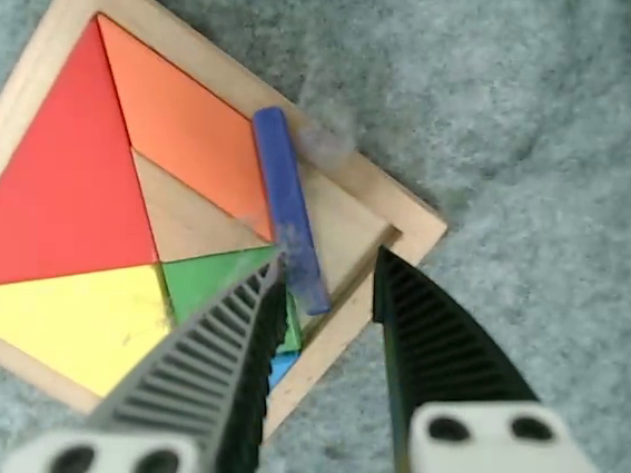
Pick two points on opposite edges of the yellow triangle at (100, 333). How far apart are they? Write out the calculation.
True span ≈ 5.1 cm
Edge pixels: (11, 346), (171, 324)
Apparent span = √((171 − 11)² + (346 − 324)²) = 162 px
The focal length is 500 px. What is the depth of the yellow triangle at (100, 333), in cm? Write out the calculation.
Depth = focal length × true span / apparent span = 500 × 5.1 / 162 = 15.7 cm
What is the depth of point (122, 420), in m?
0.077
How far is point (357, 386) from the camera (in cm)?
17.3
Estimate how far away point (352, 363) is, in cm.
17.0
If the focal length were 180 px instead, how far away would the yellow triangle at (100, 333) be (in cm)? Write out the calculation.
Depth = focal length × true span / apparent span = 180 × 5.1 / 162 = 5.7 cm
